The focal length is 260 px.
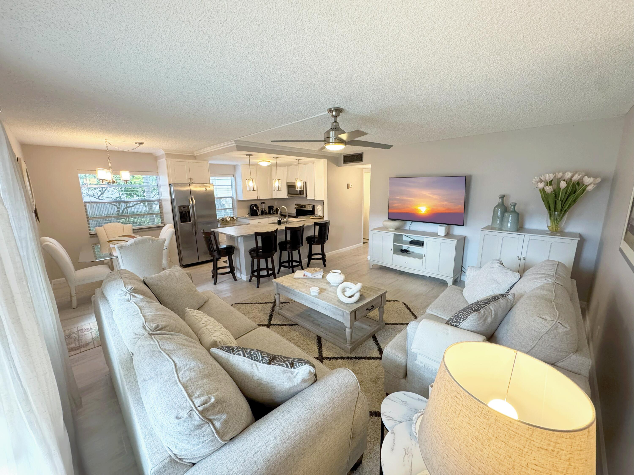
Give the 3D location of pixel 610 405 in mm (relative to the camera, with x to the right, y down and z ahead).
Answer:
(1814, 1042, 1580)

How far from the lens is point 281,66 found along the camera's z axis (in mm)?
1703

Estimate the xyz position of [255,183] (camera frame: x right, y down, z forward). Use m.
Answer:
(-1.57, -1.38, 6.54)

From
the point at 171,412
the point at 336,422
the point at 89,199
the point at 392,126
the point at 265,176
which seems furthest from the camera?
the point at 265,176

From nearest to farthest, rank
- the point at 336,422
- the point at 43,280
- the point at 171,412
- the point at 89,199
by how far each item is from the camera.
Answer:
the point at 171,412
the point at 336,422
the point at 43,280
the point at 89,199

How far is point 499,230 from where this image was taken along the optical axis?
360 centimetres

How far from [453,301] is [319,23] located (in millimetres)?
2566

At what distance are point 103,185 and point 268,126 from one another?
13.1 ft

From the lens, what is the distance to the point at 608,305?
2.12 meters

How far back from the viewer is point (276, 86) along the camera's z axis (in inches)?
79.7

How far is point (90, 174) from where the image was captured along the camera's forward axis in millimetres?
4809

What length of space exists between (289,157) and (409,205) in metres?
2.63

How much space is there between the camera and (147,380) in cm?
99

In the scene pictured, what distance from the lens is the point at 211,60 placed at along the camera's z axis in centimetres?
161

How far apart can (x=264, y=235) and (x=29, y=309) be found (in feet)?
10.6

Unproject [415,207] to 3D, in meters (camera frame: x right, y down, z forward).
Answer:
(1.81, -0.55, 4.69)

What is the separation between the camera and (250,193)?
670 cm

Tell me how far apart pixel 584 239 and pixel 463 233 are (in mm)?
1409

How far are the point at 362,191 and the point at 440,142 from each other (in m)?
2.59

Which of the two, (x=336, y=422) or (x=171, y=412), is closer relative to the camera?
(x=171, y=412)

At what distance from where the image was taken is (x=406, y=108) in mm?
2600

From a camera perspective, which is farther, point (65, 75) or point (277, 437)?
point (65, 75)
